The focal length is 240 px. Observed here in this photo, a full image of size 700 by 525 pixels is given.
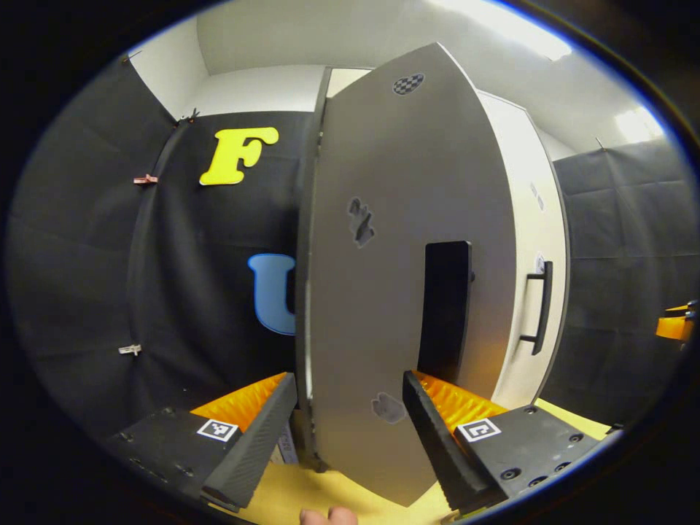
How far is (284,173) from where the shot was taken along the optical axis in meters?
0.818

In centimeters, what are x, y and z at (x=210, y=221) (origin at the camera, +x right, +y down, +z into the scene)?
(-50.1, -17.0, 72.0)

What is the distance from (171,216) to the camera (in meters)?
0.663

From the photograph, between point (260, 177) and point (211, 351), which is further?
point (260, 177)

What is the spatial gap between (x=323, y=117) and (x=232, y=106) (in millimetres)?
900

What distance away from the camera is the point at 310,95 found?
91.2 cm

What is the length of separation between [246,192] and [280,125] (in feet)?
1.345

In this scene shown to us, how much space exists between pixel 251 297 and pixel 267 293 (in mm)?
63

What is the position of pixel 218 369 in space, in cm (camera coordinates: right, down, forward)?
(-49.6, 45.5, 69.2)

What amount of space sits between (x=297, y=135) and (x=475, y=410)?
108.4 cm

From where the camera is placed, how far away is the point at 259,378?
72.7cm

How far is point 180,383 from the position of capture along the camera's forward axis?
629 millimetres

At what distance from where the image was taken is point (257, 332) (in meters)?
0.743

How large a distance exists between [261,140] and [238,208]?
364mm

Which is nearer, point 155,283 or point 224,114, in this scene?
point 155,283

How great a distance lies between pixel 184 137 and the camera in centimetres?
69.1

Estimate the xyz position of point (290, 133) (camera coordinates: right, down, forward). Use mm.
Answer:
(-257, -638, 846)

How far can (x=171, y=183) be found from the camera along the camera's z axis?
0.664 m

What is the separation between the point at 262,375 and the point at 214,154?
100.0 centimetres

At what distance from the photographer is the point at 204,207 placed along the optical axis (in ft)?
2.347
